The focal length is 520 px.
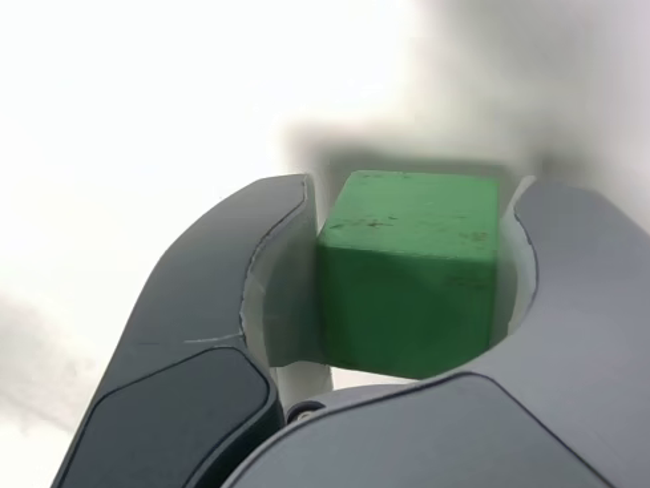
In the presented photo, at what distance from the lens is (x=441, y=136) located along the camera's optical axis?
160mm

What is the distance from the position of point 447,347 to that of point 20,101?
0.568ft

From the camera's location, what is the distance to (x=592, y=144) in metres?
0.152

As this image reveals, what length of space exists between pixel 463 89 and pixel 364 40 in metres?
0.032

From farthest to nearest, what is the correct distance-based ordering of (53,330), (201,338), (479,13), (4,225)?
(53,330) → (4,225) → (479,13) → (201,338)

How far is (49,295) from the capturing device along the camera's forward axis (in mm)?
248

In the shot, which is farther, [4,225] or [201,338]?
[4,225]

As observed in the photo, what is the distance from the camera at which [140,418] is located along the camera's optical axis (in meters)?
0.068

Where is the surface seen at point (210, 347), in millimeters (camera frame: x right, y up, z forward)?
(-17, -15, 76)

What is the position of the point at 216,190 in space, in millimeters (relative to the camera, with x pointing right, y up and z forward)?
(-40, 20, 192)

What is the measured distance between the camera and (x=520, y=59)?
0.468 ft

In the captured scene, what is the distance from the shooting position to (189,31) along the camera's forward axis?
15.9 centimetres

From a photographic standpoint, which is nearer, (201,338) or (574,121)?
(201,338)

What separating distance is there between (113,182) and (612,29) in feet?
0.570

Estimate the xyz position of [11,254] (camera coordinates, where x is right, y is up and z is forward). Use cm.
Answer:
(-14.4, -0.5, 23.7)

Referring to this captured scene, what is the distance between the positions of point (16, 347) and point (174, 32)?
8.18 inches

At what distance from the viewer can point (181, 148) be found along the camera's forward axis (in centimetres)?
18.4

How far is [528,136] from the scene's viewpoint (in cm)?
15.4

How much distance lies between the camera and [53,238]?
0.737ft

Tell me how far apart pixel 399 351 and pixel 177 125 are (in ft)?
0.363

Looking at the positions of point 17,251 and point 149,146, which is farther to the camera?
point 17,251

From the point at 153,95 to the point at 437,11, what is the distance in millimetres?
97

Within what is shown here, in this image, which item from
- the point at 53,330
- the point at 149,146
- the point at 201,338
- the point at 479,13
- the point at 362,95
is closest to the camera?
the point at 201,338
